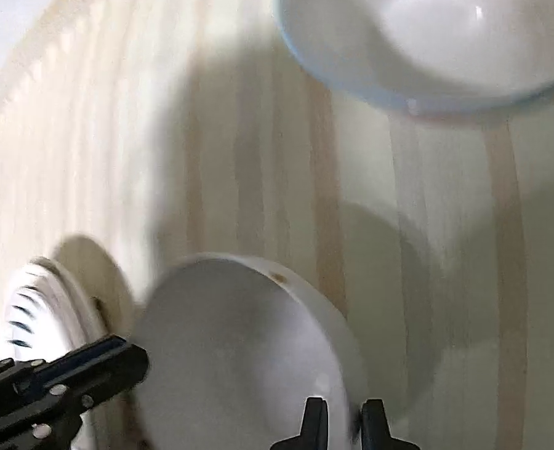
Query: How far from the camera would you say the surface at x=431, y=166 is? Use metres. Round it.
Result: Close to 0.16 m.
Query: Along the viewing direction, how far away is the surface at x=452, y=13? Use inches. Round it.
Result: It's 6 in away.
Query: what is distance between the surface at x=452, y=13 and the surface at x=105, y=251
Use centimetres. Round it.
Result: Roughly 27 cm in a straight line.
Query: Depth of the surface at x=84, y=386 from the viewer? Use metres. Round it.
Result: 0.13 m, roughly.
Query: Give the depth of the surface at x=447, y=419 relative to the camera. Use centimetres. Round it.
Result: 14 cm from the camera.
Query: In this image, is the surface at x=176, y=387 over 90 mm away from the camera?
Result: yes
